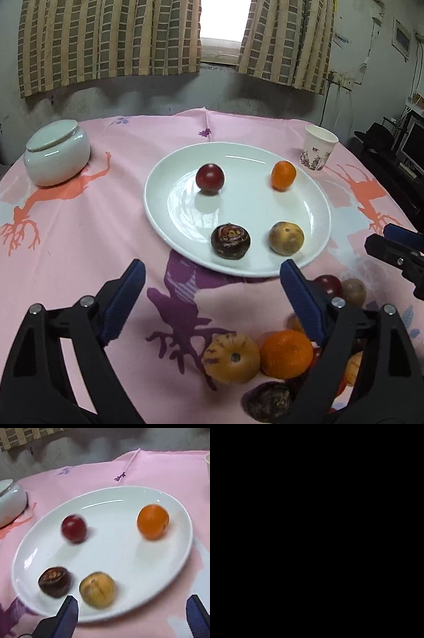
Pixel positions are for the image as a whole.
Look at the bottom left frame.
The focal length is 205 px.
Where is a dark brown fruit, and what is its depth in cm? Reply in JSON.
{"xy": [55, 581], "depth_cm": 22.4}
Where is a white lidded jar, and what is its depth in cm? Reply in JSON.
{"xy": [3, 507], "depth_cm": 39.3}
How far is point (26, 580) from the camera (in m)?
0.248
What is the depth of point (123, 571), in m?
0.249
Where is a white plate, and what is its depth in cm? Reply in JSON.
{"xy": [122, 559], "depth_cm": 26.6}
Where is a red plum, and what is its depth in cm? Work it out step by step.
Position in the image: (74, 529)
Edges: (74, 514), (74, 544)
Size in pixels = 544 − 514 = 30 px
Actual size ≈ 4.4 cm
Depth = focal length × actual size / size in pixels = 205 × 4.4 / 30 = 30.1 cm
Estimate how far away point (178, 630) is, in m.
0.184
